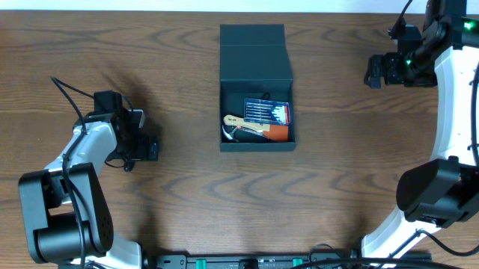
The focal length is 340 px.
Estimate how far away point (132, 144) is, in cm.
78.7
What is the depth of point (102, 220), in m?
0.479
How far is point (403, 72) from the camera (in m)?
0.667
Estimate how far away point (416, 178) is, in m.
0.497
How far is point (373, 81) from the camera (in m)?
0.704
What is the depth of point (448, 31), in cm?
51.2
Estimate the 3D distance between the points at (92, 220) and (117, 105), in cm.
35.4
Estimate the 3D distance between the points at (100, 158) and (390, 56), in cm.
58.0
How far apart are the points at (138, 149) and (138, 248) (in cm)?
24.1
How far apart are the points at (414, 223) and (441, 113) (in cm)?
17.6
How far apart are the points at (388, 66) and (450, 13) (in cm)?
14.1
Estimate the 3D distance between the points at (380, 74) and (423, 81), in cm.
8.3
